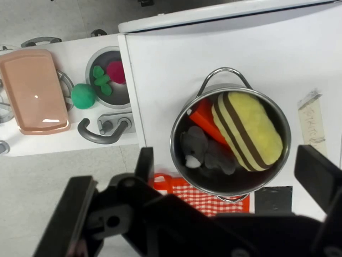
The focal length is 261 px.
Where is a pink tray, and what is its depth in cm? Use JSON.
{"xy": [33, 93], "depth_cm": 68.8}
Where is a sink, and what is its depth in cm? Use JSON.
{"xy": [108, 102], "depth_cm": 70.0}
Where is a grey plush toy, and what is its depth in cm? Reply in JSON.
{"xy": [196, 146], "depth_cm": 29.3}
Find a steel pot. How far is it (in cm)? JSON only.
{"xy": [225, 184], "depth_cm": 29.4}
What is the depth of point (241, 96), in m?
0.256
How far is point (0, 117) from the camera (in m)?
0.733
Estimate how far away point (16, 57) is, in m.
0.659
